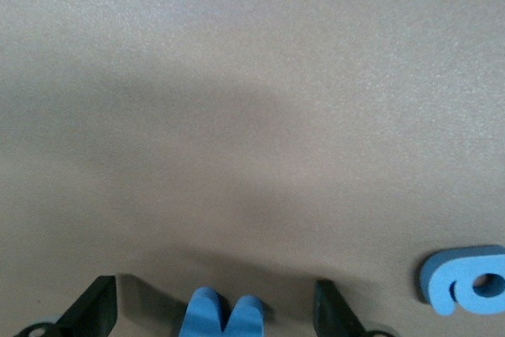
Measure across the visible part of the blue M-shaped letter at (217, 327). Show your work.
Actual size ≈ 3.4 cm
Endpoints: (183, 321), (263, 336)
Size in the image = √((263 - 183)² + (336 - 321)²) = 81 px
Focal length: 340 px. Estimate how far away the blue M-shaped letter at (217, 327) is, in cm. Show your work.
Depth = focal length · actual size / size in the image = 340 · 3.4 / 81 = 14.3 cm
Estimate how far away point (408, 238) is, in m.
0.13
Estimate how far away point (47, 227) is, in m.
0.15
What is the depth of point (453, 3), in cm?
11.6
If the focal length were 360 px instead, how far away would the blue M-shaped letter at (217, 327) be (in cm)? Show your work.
Depth = focal length · actual size / size in the image = 360 · 3.4 / 81 = 15.1 cm
